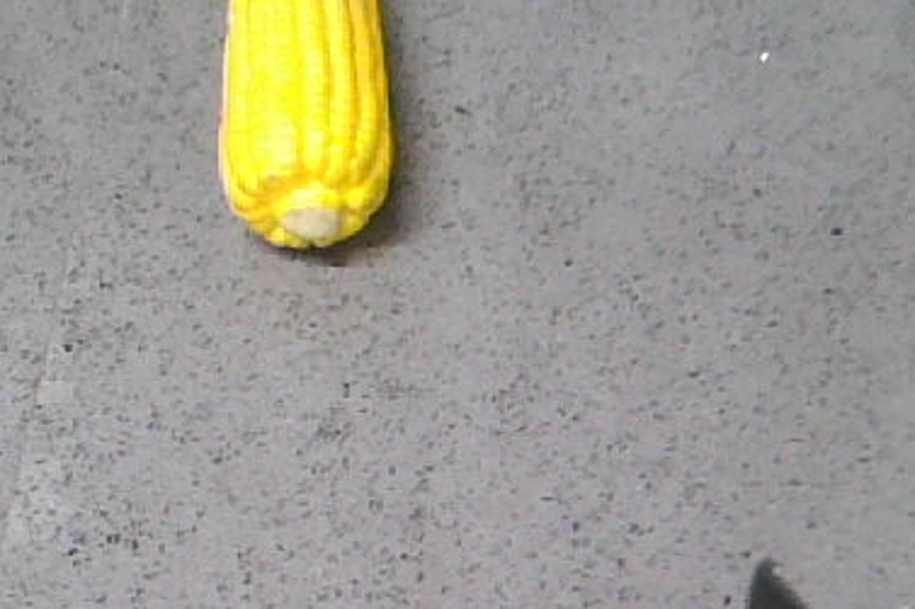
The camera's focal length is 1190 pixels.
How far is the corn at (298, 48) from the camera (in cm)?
36.6
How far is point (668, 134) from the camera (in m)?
0.40
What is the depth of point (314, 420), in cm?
33.7
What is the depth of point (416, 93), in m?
0.41
